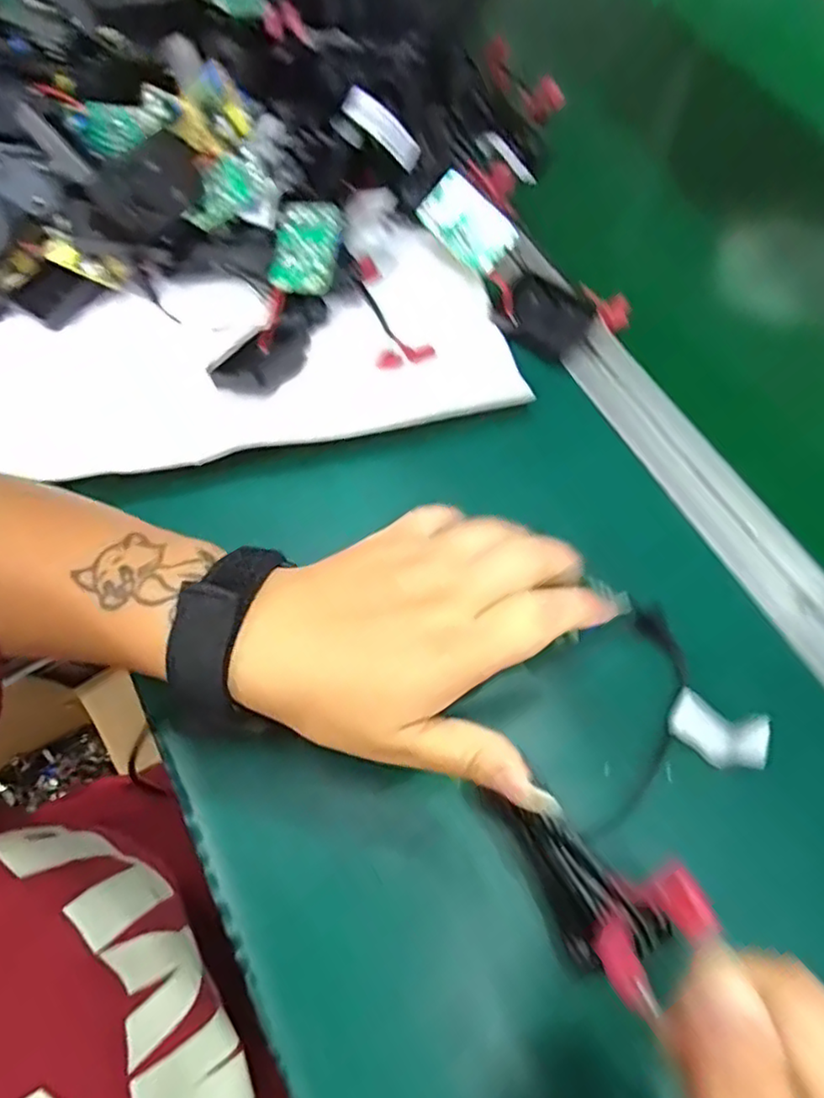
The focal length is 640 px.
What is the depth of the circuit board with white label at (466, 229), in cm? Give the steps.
Edge pixels: (431, 189), (504, 258)
Real size ~ 6.1 cm
Apparent size = sqrt((504 - 431)**2 + (258 - 189)**2) = 100 px
Depth = focal length * real size / apparent size = 640 * 6.1 / 100 = 39.0 cm
